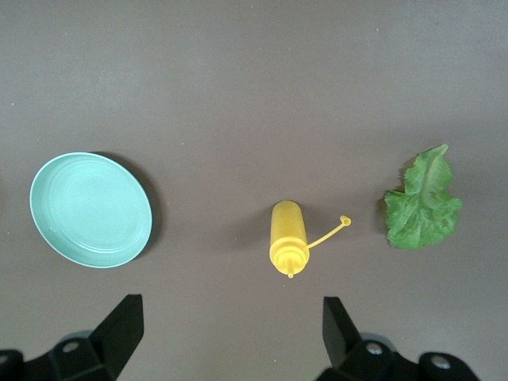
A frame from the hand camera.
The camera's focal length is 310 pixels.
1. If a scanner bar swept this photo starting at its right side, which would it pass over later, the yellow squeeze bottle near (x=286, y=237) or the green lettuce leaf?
The yellow squeeze bottle.
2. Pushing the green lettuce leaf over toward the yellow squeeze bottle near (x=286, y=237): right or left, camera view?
Left.
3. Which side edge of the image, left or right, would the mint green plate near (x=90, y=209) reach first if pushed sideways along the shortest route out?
Left.
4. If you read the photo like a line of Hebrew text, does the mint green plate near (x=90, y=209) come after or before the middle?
After.
